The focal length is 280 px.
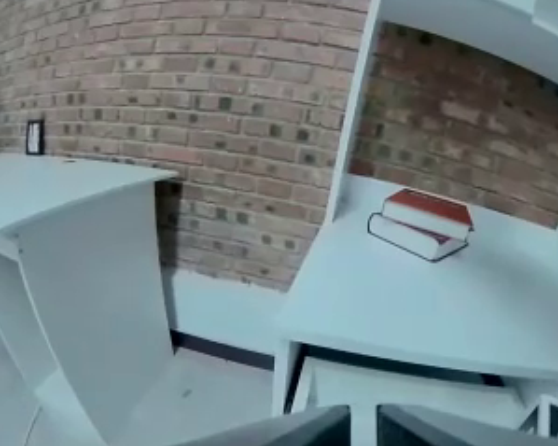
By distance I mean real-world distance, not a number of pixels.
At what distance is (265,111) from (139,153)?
0.495 meters

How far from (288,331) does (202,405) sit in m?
0.928

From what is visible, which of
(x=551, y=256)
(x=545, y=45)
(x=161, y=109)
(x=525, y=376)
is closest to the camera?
(x=525, y=376)

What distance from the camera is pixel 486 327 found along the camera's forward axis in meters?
0.275

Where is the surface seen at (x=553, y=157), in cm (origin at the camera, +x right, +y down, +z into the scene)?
(82.7, -24.3, 61.4)

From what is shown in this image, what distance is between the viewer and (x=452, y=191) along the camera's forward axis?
75.2 cm

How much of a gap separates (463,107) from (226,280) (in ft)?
3.251

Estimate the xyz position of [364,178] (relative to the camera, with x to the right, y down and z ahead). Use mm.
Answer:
(232, -129, 756)

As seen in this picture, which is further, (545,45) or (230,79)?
(230,79)

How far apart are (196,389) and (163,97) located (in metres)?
1.044

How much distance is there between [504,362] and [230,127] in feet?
2.986

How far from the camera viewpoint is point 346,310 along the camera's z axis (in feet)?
0.961

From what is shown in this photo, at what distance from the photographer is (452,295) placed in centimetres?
34.4

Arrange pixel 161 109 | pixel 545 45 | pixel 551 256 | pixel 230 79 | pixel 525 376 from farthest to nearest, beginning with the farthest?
pixel 161 109
pixel 230 79
pixel 551 256
pixel 545 45
pixel 525 376

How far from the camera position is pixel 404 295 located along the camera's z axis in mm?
335

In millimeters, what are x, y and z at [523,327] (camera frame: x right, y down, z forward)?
(331, 139, 274)

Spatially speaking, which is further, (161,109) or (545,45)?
(161,109)

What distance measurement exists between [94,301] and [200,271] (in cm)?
43.0

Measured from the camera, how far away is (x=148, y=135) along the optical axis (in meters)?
0.989

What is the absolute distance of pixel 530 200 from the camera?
0.673 m

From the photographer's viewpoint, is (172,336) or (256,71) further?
(172,336)

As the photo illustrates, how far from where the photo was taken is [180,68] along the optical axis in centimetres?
89.1

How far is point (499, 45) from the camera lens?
50.6cm
